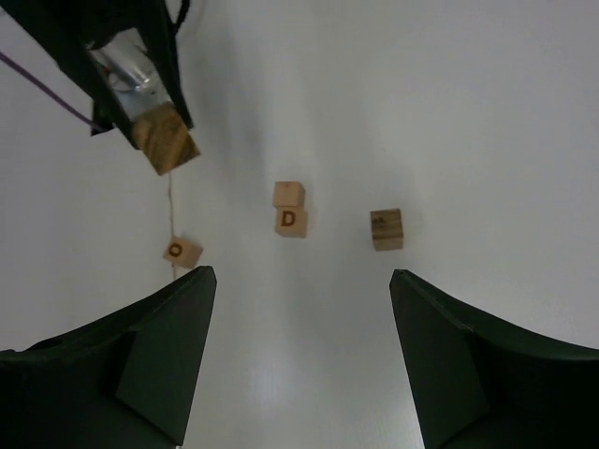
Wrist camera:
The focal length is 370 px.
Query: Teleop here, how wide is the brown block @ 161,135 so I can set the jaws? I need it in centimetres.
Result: 2.9 centimetres, roughly.
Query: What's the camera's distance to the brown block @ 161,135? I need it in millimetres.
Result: Somewhere near 219 millimetres.
